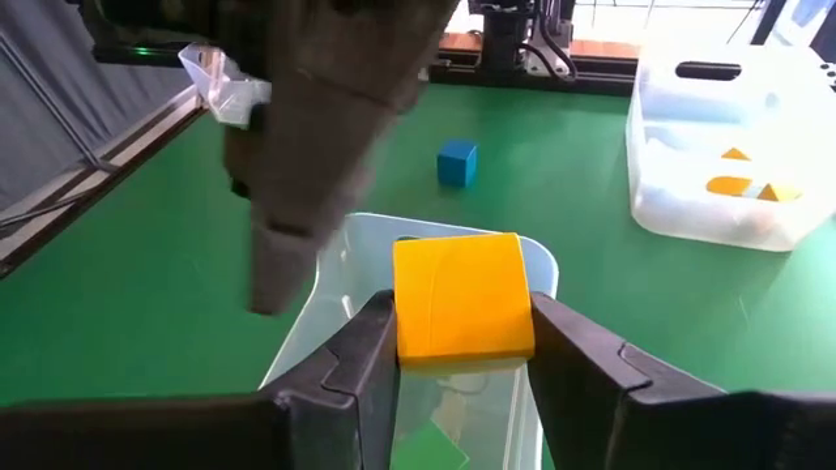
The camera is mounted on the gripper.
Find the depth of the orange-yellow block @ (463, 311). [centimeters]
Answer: 9.4
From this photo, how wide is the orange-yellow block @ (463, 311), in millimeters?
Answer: 31
